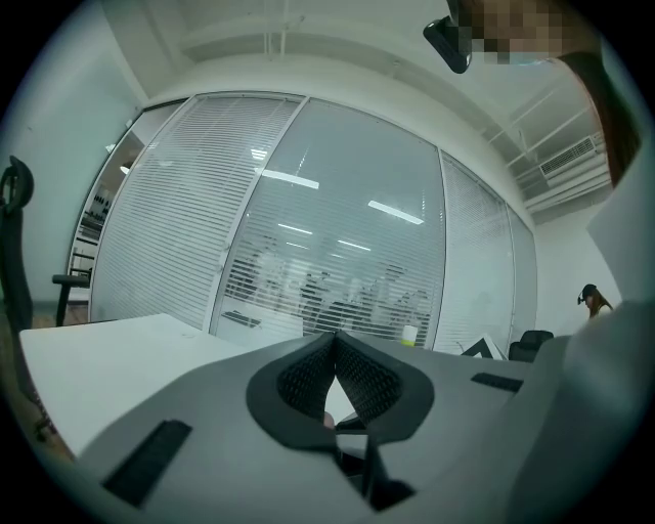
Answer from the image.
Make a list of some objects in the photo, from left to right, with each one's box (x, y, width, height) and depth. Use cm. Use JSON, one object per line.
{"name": "white window blind", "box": [212, 100, 233, 247], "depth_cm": 69.4}
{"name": "yellow and white cup", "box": [401, 325, 18, 22], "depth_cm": 54.0}

